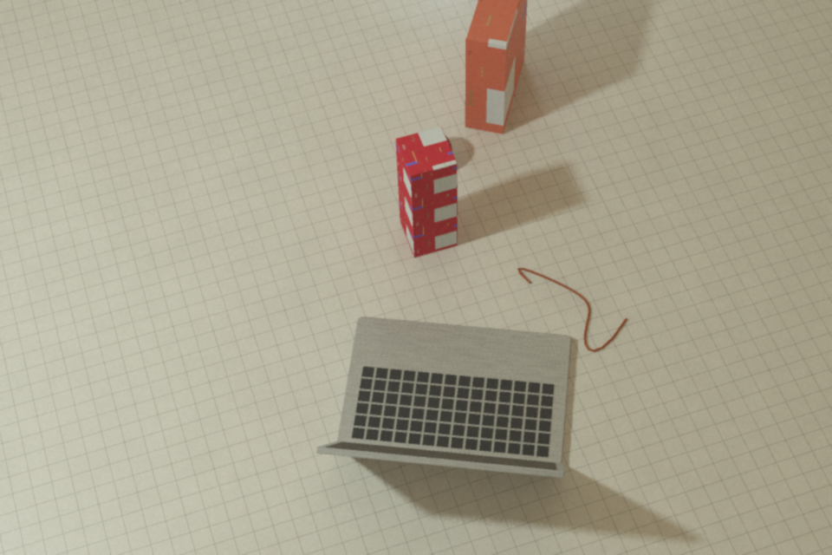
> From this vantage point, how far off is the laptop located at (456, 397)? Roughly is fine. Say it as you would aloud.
Seven feet.
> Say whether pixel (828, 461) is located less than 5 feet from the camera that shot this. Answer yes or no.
No.
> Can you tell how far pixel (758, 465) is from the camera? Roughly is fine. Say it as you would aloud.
Seven feet.
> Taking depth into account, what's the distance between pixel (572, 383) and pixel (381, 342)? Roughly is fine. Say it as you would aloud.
One foot.
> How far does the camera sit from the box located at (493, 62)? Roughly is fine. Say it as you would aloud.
Seven feet.
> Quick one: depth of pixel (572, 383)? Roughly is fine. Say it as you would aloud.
Seven feet.
